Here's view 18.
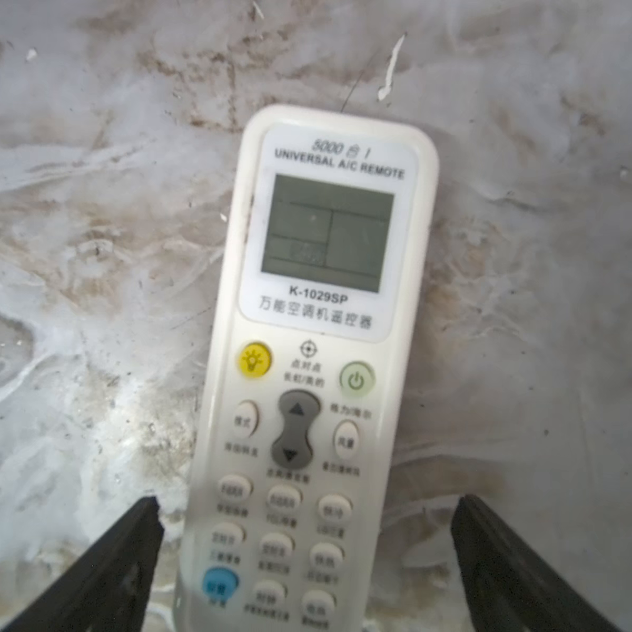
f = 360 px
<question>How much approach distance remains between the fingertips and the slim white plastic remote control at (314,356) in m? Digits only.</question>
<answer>0.014</answer>
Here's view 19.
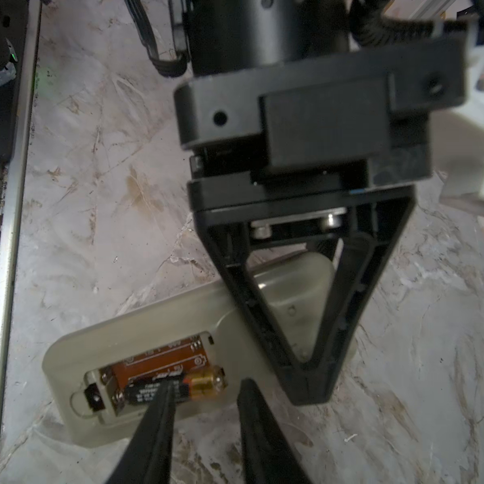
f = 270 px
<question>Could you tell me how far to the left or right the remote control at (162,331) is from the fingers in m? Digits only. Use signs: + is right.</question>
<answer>-0.017</answer>
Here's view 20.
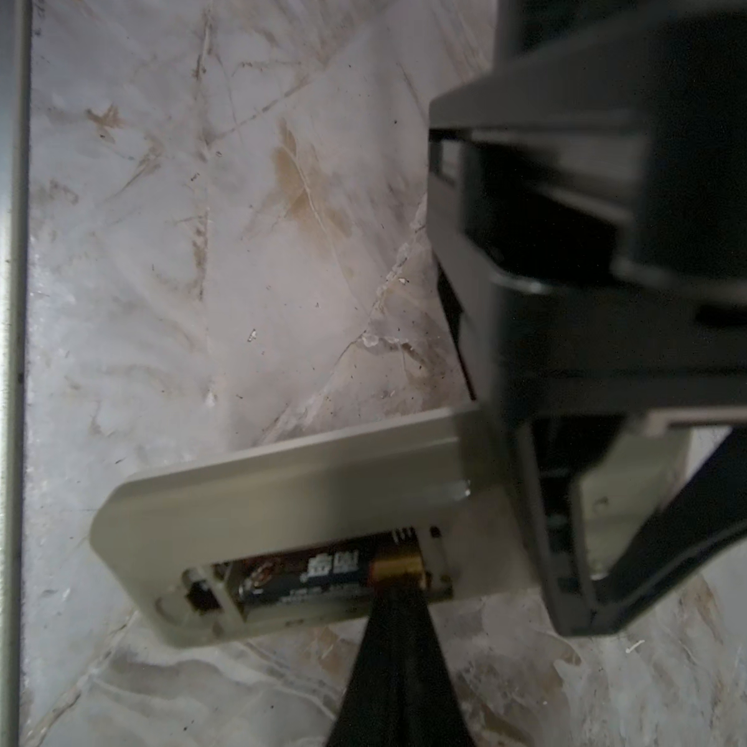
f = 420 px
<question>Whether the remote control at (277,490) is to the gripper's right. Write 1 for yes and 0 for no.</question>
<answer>0</answer>
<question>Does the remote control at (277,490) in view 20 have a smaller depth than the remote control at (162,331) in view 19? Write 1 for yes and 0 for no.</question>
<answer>1</answer>
